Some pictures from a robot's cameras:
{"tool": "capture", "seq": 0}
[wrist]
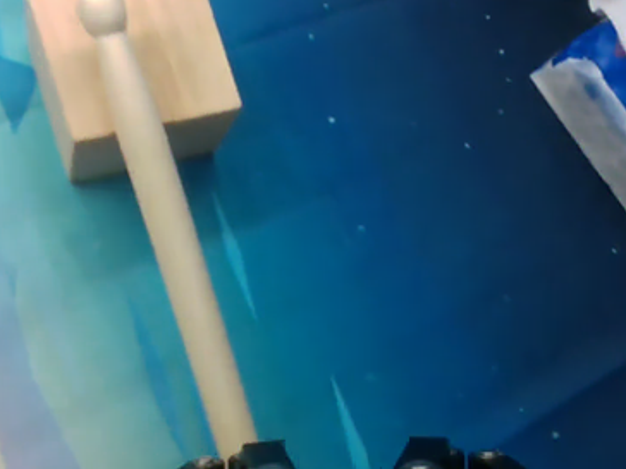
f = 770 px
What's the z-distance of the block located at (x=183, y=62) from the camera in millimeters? 267
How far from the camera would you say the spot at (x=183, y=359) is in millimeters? 317
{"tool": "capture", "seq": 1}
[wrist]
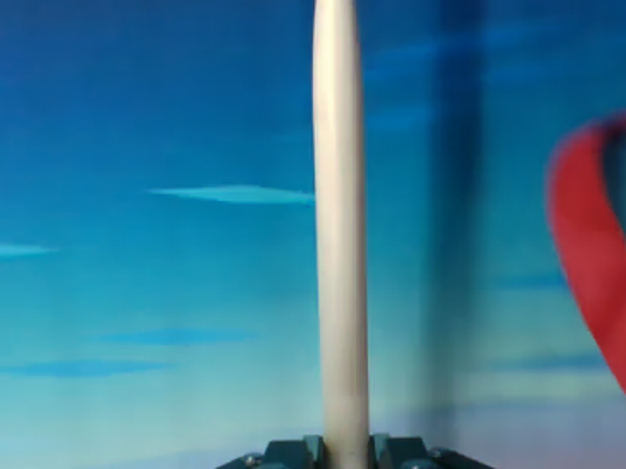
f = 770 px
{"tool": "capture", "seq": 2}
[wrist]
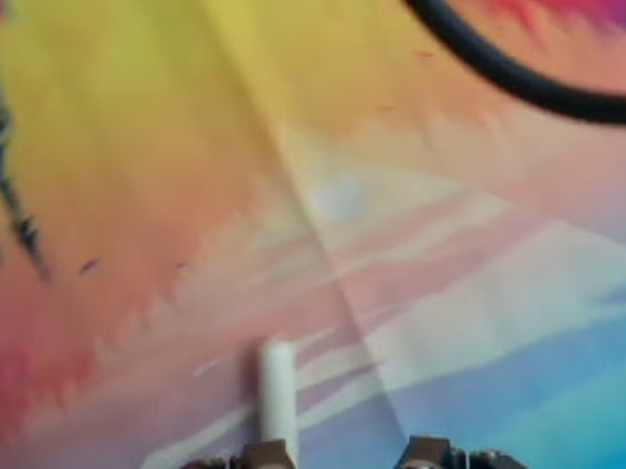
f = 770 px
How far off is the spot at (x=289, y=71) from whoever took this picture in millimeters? 316
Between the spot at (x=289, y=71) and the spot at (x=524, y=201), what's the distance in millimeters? 113
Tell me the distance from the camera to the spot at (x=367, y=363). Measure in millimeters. 321
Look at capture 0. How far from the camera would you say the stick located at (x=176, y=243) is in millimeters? 217
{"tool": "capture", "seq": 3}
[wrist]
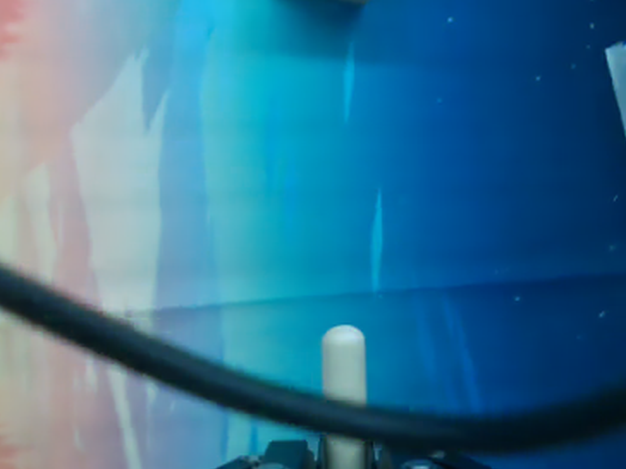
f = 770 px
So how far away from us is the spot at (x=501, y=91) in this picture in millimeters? 480
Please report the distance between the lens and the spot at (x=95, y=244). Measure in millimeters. 419
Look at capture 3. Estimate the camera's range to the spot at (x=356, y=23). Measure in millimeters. 462
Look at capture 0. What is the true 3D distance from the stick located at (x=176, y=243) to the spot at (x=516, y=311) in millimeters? 194
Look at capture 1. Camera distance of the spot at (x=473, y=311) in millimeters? 299
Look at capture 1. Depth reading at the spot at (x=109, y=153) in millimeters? 288
